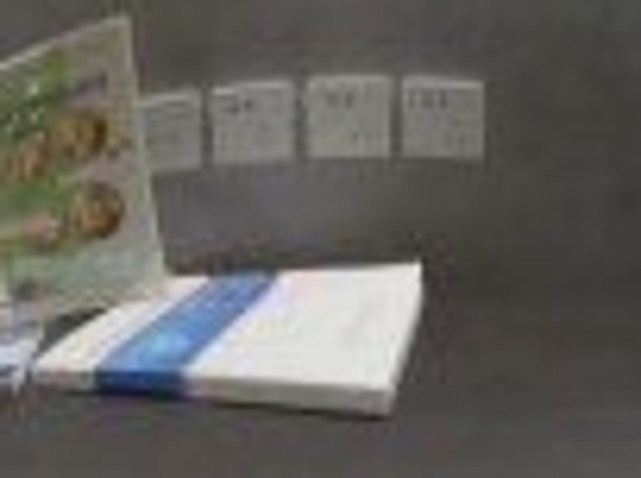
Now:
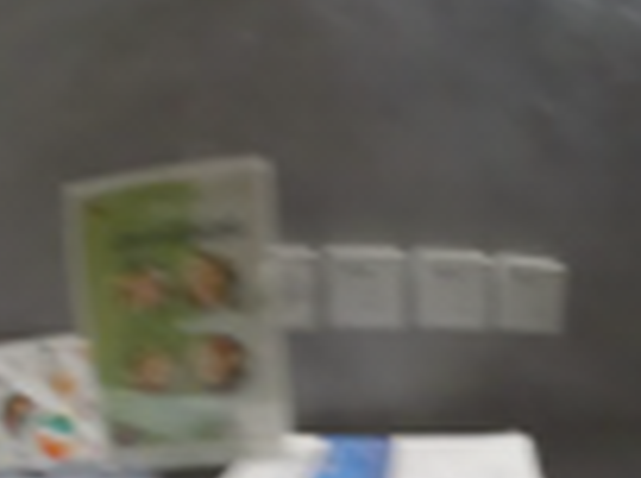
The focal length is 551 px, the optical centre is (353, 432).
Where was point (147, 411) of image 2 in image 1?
[40, 266]
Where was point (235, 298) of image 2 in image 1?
[106, 148]
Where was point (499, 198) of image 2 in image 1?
[399, 20]
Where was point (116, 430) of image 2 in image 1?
[16, 288]
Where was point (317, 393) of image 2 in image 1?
[210, 234]
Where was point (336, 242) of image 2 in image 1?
[222, 84]
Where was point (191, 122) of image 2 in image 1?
[80, 1]
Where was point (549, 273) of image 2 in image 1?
[463, 92]
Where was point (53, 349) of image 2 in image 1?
out of view
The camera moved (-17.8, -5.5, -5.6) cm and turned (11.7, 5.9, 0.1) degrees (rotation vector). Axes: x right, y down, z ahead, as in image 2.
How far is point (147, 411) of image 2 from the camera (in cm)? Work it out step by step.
Match in image 1: (40, 266)
Lens distortion: too large to triangulate
Depth ≈ 55.5 cm
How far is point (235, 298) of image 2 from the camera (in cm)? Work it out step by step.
Match in image 1: (106, 148)
Lens distortion: too large to triangulate
Depth ≈ 52.9 cm
